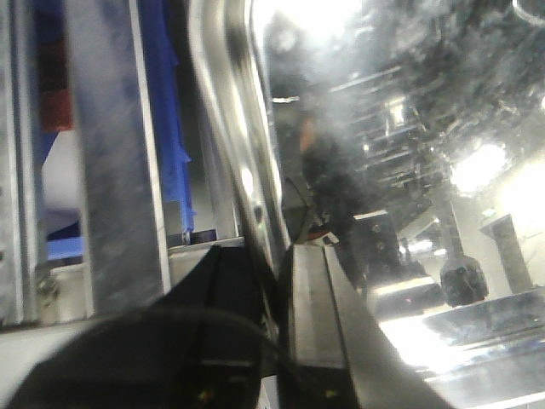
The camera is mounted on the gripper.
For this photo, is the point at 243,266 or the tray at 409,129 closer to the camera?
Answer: The point at 243,266
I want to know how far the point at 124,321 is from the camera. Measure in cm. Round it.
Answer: 7 centimeters
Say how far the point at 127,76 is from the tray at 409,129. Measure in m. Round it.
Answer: 0.15 meters
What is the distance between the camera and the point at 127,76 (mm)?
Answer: 219 millimeters
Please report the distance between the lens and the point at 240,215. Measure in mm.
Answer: 119 millimeters
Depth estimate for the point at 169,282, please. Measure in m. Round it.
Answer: 0.21 meters
